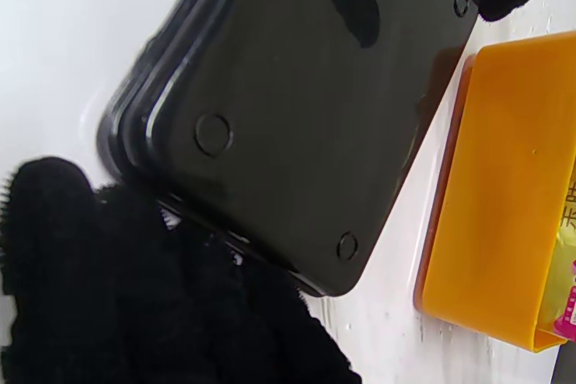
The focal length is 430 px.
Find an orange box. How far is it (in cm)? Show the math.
Position in the image: (534, 75)
Edge pixels: (486, 333), (550, 35)
Span in the image = √((550 − 486)² + (333 − 35)²) = 305 px
True span ≈ 15.6 cm
Distance from the camera = focal length × true span ÷ span in the image = 430 × 15.6 ÷ 305 = 22.0 cm
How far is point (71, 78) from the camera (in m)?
0.110
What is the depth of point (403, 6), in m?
0.141
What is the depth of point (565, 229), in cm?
20.7
